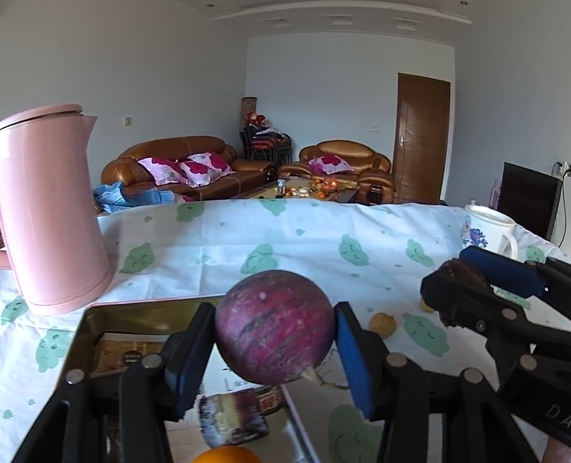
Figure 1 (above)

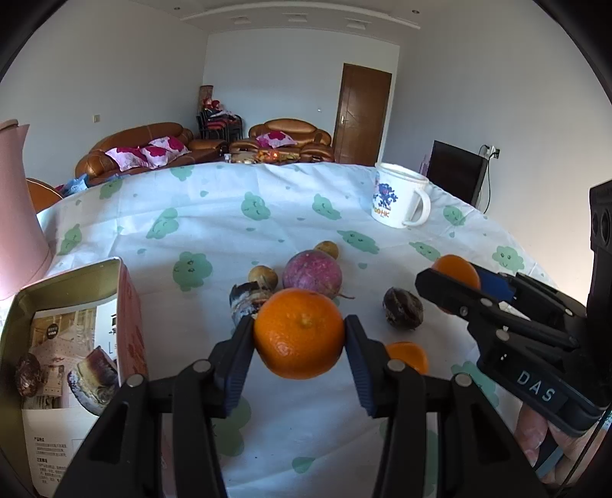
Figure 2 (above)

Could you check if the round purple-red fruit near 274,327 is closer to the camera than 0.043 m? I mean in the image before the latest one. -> no
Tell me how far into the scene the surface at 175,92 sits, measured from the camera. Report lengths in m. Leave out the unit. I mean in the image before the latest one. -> 2.88
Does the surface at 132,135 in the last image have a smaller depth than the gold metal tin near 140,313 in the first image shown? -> no
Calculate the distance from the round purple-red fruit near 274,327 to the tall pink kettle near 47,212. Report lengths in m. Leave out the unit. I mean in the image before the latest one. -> 0.27
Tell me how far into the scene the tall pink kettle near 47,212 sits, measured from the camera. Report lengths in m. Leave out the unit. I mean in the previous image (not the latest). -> 0.20
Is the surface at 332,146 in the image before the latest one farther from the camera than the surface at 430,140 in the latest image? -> yes
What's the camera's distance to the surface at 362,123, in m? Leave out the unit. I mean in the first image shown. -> 3.94
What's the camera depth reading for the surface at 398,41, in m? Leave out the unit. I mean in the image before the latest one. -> 3.29
